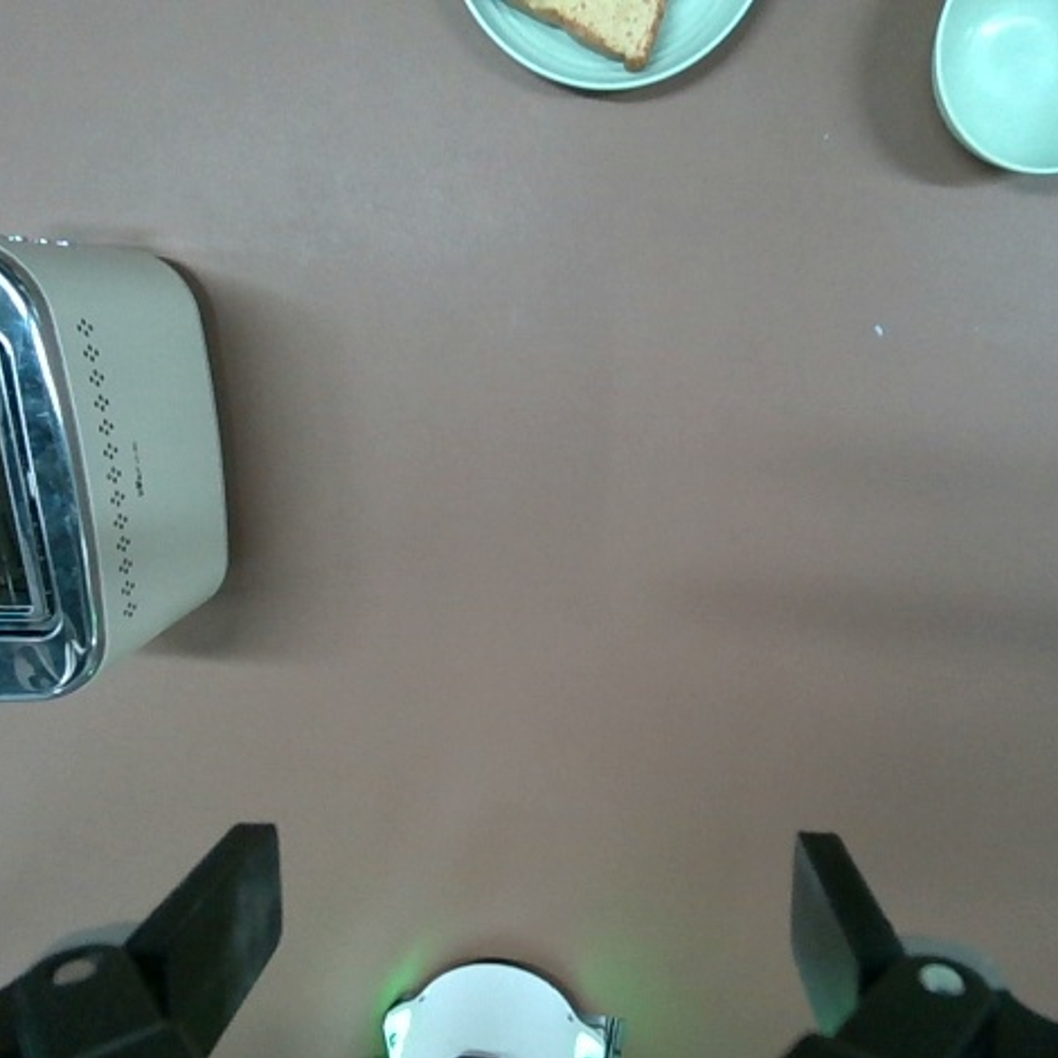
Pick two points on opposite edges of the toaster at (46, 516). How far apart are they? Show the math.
True span ≈ 25.7 cm
Edges: (46, 239), (46, 698)
Span in the image = 698 − 239 = 459 px
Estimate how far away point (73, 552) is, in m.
0.47
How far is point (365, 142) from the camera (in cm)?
56.0
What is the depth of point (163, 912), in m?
0.12
